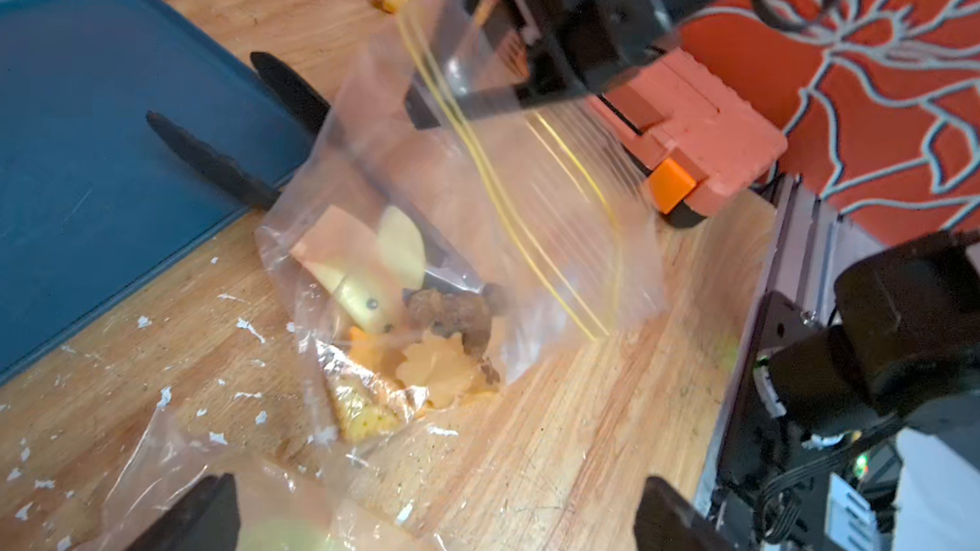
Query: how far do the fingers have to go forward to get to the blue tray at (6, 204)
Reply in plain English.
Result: Moving straight along its axis, the tool tip reaches the level of the blue tray at (6, 204) after 0.177 m.
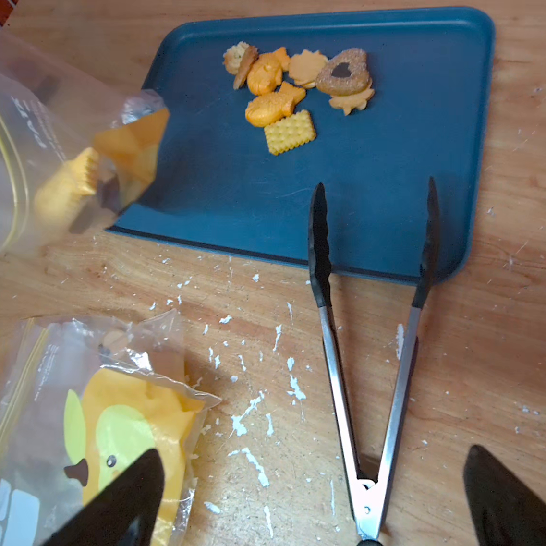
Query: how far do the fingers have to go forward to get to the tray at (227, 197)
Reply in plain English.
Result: Moving straight along its axis, the tool tip reaches the level of the tray at (227, 197) after 0.264 m.
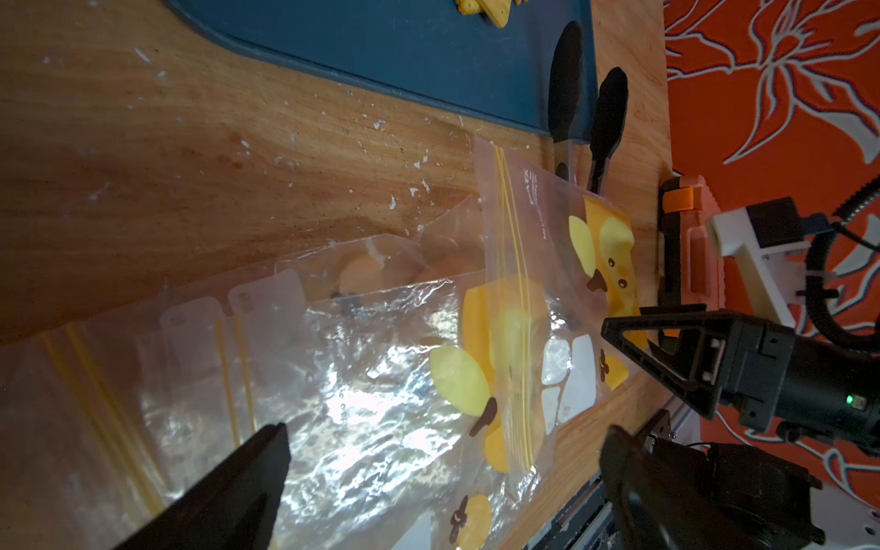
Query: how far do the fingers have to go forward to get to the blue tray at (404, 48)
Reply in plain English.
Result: Moving straight along its axis, the tool tip reaches the level of the blue tray at (404, 48) after 0.163 m.
